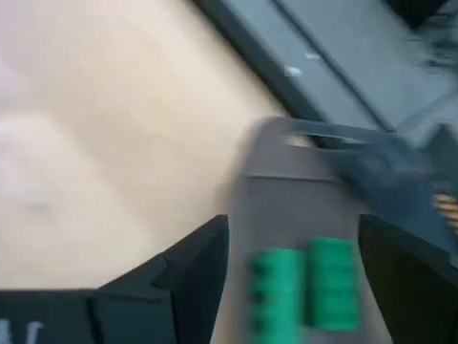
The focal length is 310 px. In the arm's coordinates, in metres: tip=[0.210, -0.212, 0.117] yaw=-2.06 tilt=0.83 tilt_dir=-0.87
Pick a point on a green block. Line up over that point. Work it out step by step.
Green block: at (334, 288)
Spot straight below the gripper: (214, 262)
Error right in the image ≈ 0.076 m
Error up in the image ≈ -0.016 m
Image right, in the arm's axes = (cos(yaw), sin(yaw)) = (cos(-2.06), sin(-2.06)) = (-0.470, -0.883)
Image up, in the arm's axes = (-sin(yaw), cos(yaw)) = (0.883, -0.470)
Move = error right × image right + error up × image up = 0.076 × (-0.470, -0.883) + (-0.016) × (0.883, -0.470) = (-0.050, -0.060) m
New position = tip + move = (0.210, -0.212) + (-0.050, -0.060) = (0.160, -0.272) m
Distance to move = √((-0.050)² + (-0.060)²) = 0.078 m
Lined up to begin with (within 0.02 m)? 0.078 ≥ 0.02, so no
